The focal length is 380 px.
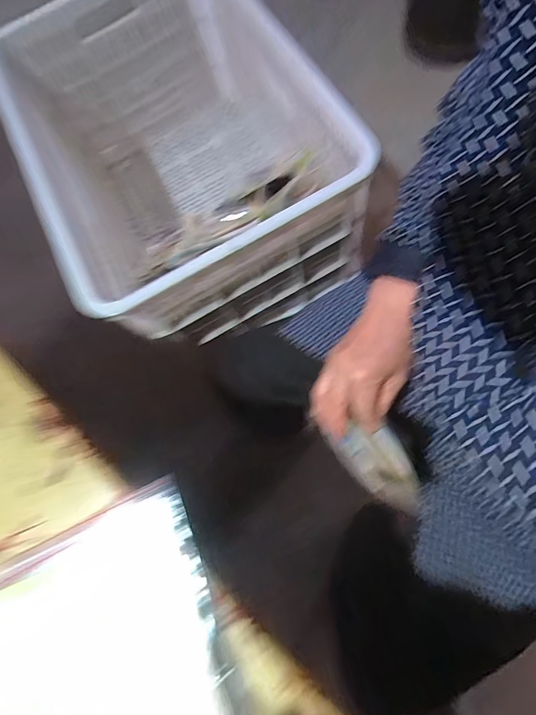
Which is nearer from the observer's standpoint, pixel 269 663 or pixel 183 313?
pixel 269 663

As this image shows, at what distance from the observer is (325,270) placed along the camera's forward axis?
655mm

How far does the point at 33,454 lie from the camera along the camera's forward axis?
0.34 m

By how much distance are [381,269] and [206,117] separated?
77.5 cm

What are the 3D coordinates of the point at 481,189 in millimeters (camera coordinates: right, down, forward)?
(131, -103, 218)

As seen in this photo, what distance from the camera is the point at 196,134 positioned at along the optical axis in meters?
0.90

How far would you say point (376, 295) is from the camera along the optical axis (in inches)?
14.11

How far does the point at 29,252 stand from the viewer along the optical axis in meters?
1.37

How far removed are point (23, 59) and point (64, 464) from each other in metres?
0.72

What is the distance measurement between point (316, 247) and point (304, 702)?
1.658 feet

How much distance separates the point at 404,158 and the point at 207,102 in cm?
57.7

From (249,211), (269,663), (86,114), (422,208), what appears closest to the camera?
(269,663)

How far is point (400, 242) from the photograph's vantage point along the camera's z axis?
350 mm

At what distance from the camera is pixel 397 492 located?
396 mm

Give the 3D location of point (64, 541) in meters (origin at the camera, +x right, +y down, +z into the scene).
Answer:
(-0.150, 0.135, 0.298)

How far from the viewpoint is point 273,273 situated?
1.893 ft

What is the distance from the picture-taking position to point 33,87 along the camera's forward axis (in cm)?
68.8

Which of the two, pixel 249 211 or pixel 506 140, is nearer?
pixel 506 140

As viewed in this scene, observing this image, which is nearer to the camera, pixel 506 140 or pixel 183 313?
pixel 506 140

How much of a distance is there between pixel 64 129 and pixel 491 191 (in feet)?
2.87

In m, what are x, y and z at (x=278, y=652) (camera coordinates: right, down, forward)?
(0.009, 0.208, 0.281)

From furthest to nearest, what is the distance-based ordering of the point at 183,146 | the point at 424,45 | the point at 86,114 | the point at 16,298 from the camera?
the point at 16,298 > the point at 424,45 > the point at 183,146 > the point at 86,114

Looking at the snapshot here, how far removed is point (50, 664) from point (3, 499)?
129mm
